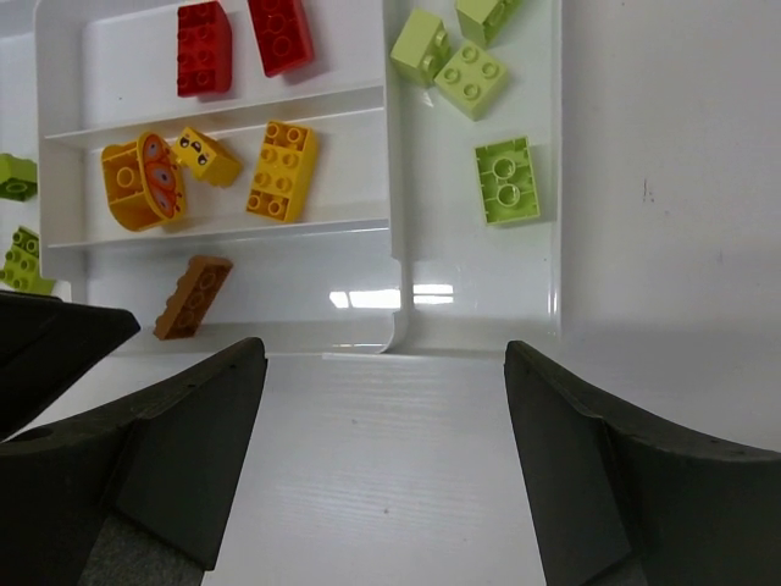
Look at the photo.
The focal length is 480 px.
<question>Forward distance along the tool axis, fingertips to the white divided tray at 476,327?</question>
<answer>approx. 0.094 m</answer>
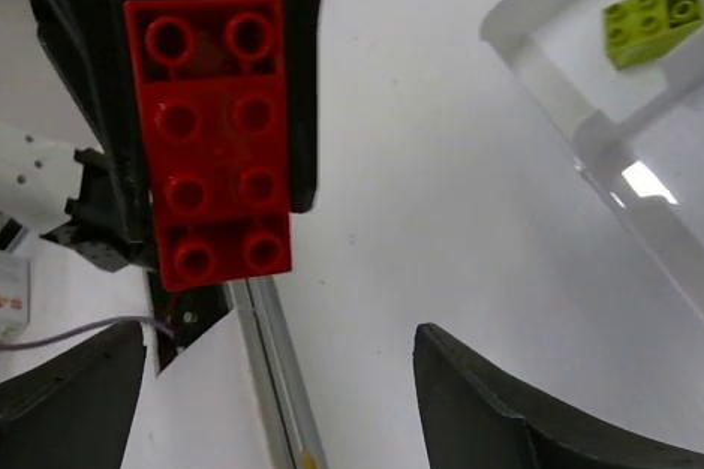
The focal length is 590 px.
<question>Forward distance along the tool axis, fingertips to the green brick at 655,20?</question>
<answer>approx. 0.217 m</answer>
